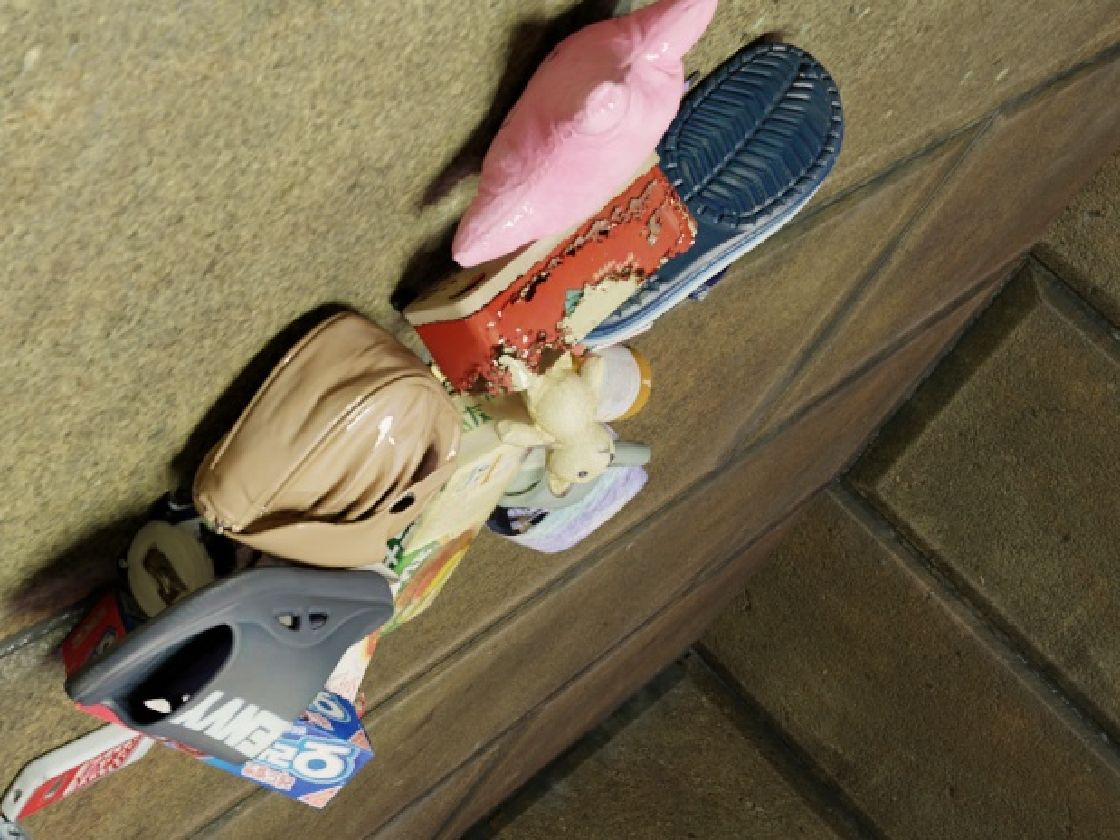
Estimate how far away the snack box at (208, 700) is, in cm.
104.1
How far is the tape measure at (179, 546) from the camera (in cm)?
95.6
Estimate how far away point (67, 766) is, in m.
1.17
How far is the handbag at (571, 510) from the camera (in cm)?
148.3
